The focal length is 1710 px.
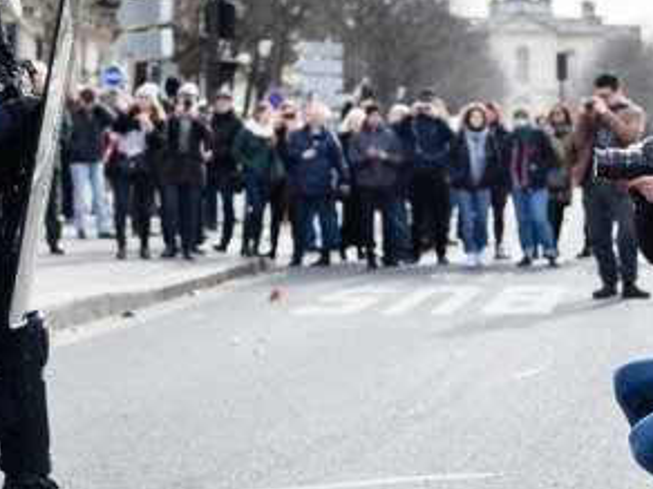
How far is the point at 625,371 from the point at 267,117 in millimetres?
13703

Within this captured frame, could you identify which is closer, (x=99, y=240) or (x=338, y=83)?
(x=99, y=240)

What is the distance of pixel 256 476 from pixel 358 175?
12290 millimetres

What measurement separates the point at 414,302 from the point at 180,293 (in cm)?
215

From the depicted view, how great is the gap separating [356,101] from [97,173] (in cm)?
530

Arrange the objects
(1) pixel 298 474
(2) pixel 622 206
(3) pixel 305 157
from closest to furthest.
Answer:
(1) pixel 298 474 → (2) pixel 622 206 → (3) pixel 305 157

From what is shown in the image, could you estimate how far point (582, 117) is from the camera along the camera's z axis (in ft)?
48.9

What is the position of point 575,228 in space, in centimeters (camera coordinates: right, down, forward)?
(397, -25, 2731)

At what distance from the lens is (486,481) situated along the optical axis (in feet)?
20.0

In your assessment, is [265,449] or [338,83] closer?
[265,449]

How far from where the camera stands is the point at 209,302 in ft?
46.0

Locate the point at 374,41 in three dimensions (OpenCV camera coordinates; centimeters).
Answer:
(173, -734, 6145)

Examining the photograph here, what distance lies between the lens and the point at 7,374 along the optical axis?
18.2 ft

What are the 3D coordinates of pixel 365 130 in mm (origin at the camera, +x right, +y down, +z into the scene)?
(425, -1240, 18556)

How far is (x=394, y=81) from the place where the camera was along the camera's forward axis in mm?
63255

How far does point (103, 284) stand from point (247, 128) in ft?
17.0

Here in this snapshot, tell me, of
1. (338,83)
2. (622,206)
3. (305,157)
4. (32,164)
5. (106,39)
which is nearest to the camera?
(32,164)

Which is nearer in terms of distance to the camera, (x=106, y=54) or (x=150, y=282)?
(x=150, y=282)

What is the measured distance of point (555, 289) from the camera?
1492 centimetres

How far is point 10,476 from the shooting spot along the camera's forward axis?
565cm

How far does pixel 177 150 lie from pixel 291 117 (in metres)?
2.01

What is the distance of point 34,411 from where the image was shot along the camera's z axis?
5.60m

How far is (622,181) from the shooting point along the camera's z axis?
4949mm
